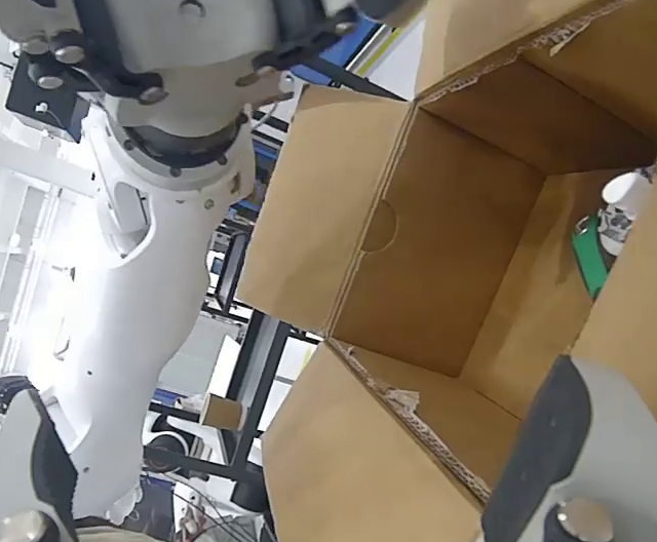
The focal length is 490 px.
[request] Estimate how far from the lens the surface at column 308, row 447 is. I need it in centimetres. A rough figure will do.
[reply] 36
[request] I want to know how far the surface at column 573, row 166 is from the camera. I need it in centimetres. A rough figure will do.
[reply] 45
[request] I'm trying to figure out if the surface at column 313, row 414 or the surface at column 532, row 184 is closer to the camera. Which?
[reply] surface at column 313, row 414
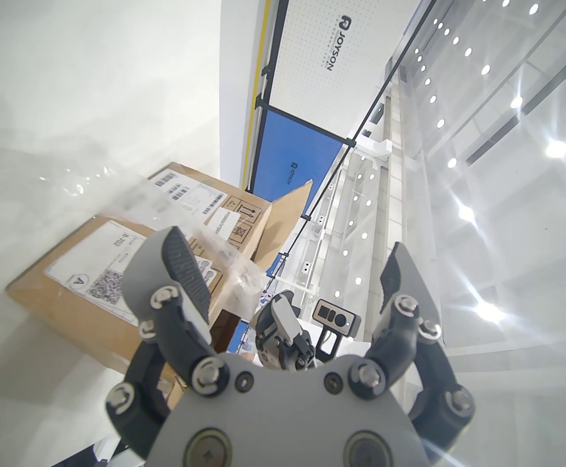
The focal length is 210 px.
[request] Estimate how far from the lens the surface at column 318, row 268 is. I need it in centimetres. A rough figure will do.
[reply] 711
[request] I want to know how far the surface at column 511, row 203 is from the camera. I need it in centimetres. A rough figure will do.
[reply] 357
[request] I'm trying to figure out if the surface at column 195, row 295 or the surface at column 343, row 107 is closer to the camera. Which?
[reply] surface at column 195, row 295
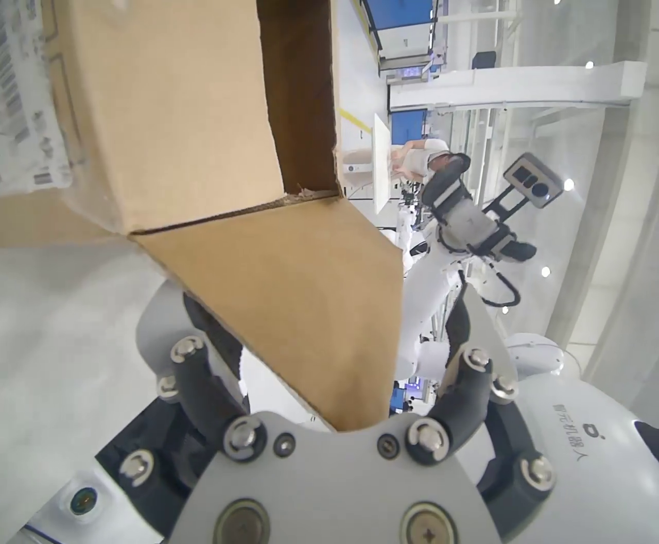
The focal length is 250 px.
[request] Estimate how far from the lens the surface at column 386, row 101 is. I need it in centimetres. A rough figure will do.
[reply] 546
[request] I want to know how far the surface at column 534, row 384 is from the camera. I need it in centimetres. A rough figure will do.
[reply] 37
[request] I'm trying to figure out if the surface at column 561, row 243 or the surface at column 166, row 300 is closer to the camera. Which?
[reply] surface at column 166, row 300
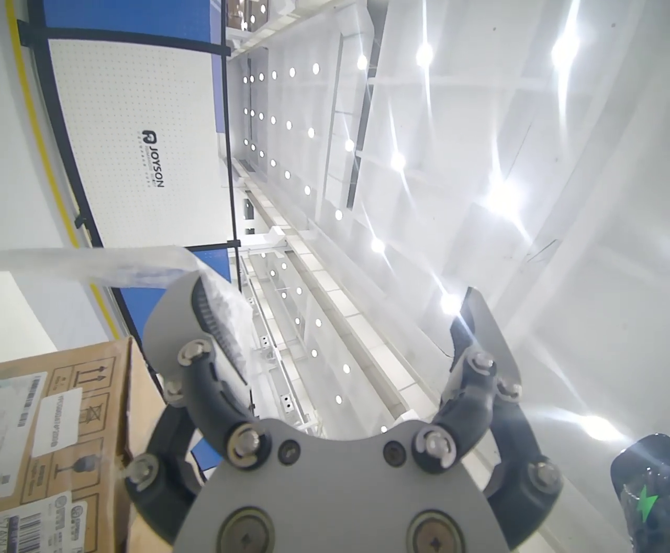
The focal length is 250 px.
[request] Estimate how far from the lens the surface at column 125, row 297 is. I need it in centimetres. A rough figure will do.
[reply] 218
[request] I want to know how far the surface at column 577, row 461 is from the camera. I need it in centimetres. A rough figure will do.
[reply] 306
[request] I'm trying to figure out if the surface at column 213, row 197 or the surface at column 256, row 537 is closer to the camera. Which?
[reply] surface at column 256, row 537
